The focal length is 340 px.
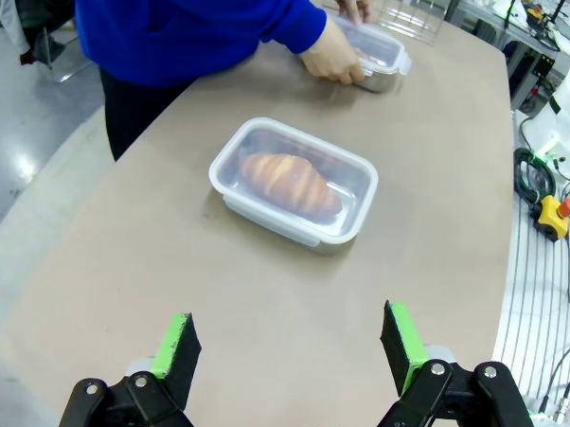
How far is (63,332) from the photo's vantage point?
33.6cm

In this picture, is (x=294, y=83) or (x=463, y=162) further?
(x=294, y=83)

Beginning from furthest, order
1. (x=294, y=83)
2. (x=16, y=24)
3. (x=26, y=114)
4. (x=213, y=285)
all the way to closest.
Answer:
(x=26, y=114), (x=16, y=24), (x=294, y=83), (x=213, y=285)

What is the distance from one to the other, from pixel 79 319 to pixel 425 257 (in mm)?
453

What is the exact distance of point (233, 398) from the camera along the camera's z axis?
32.9 cm

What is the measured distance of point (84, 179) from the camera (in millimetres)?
1481

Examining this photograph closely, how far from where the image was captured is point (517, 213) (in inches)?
26.54

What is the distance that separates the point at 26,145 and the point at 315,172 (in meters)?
1.900

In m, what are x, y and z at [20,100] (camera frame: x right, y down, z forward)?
(-1.742, -0.748, 1.698)

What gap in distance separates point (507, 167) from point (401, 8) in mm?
579

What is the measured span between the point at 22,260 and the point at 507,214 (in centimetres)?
175.8

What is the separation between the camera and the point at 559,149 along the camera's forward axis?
715 mm

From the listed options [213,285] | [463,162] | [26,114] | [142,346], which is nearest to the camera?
[142,346]

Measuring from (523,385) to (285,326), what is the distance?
50.1cm

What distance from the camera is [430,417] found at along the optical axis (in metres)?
0.075

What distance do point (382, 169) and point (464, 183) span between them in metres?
0.150

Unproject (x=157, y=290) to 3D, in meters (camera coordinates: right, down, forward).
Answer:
(-0.150, 0.090, 0.380)

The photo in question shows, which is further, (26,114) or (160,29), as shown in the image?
(26,114)

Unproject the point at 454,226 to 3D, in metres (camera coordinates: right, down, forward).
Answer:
(0.252, 0.019, 0.471)

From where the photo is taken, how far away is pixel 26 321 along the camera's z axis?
1.091 feet

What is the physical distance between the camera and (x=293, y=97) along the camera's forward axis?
0.567m

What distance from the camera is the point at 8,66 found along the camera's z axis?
1.869 metres

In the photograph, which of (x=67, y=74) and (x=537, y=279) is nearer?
(x=537, y=279)
